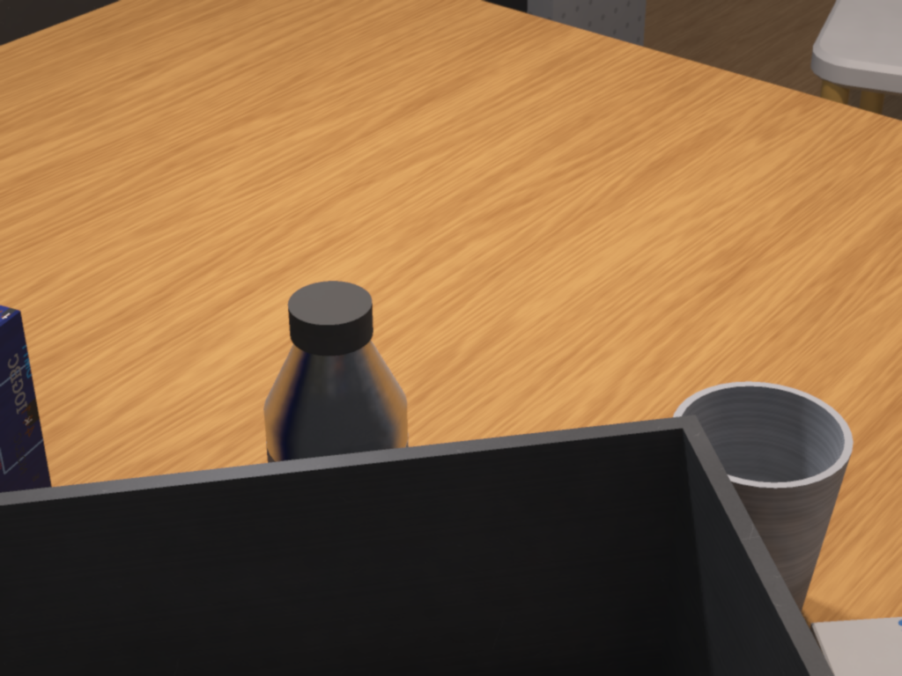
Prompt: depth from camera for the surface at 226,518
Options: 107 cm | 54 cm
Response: 54 cm

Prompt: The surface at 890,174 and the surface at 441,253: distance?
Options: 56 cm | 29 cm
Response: 29 cm

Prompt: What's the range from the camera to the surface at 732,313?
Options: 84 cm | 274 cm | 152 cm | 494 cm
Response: 84 cm

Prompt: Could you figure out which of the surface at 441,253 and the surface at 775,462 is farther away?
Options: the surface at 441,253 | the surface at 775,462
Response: the surface at 441,253

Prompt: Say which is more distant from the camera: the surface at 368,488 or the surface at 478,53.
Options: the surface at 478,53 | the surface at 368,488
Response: the surface at 478,53

